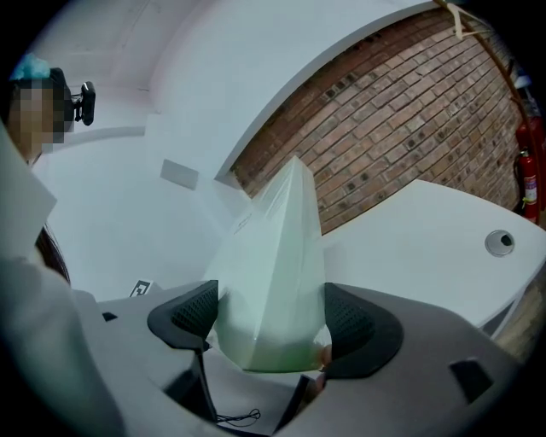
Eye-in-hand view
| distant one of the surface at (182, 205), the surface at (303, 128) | the surface at (182, 205) |
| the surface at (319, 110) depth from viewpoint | 47.8 centimeters |
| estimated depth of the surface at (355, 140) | 46.5 centimeters |
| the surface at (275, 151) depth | 64.7 centimeters |
